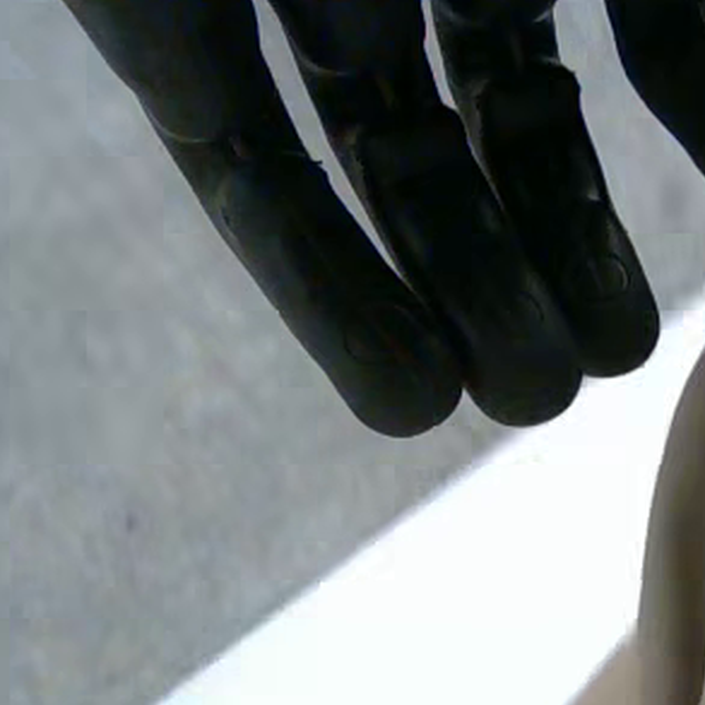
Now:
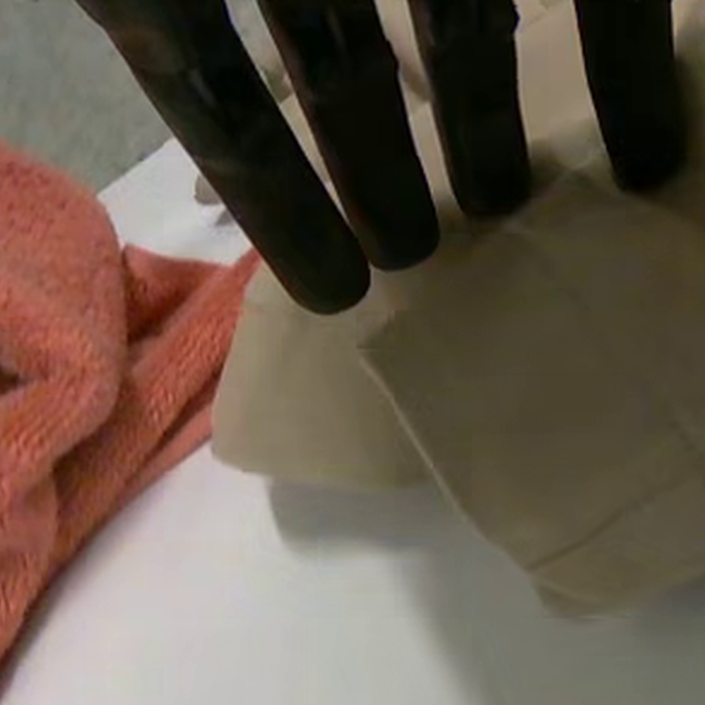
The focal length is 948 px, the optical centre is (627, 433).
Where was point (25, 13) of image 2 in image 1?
[115, 544]
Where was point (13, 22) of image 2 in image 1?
[103, 553]
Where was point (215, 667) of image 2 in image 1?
out of view
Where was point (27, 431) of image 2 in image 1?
out of view
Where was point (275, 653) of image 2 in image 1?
out of view
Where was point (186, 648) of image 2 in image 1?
out of view
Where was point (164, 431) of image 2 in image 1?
out of view
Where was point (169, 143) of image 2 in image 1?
[236, 648]
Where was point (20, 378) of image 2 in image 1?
out of view
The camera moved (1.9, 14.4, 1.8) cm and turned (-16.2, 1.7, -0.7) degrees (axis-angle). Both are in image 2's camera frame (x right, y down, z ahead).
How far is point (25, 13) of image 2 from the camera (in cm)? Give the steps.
In image 1: (115, 544)
Lens distortion: too large to triangulate
Depth ≈ 53.3 cm
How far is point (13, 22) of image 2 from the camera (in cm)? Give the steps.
In image 1: (103, 553)
Lens distortion: too large to triangulate
Depth ≈ 53.2 cm
